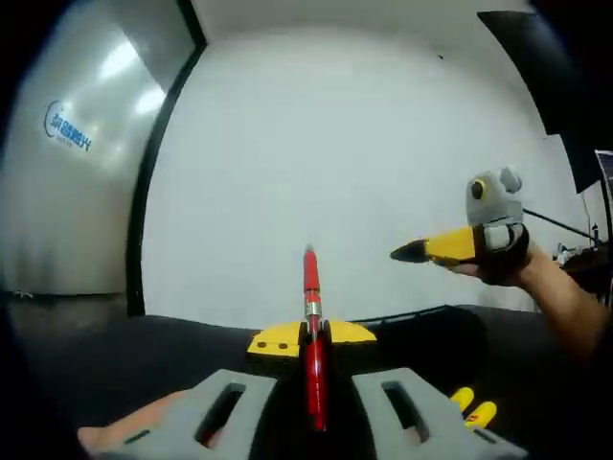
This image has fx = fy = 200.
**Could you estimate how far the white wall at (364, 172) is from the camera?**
Roughly 66.2 centimeters.

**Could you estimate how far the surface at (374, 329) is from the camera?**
Roughly 28.7 centimeters.

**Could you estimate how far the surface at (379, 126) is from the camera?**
Roughly 70.2 centimeters.

